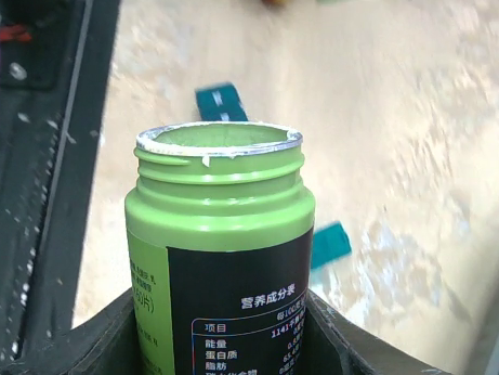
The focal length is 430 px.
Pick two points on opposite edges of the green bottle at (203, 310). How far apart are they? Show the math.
Actual size ~ 4.4 cm
Edges: (135, 310), (304, 310)
Apparent size = 304 - 135 = 169 px
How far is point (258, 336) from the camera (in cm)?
10.3
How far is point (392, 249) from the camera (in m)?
0.38
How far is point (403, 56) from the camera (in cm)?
46.0
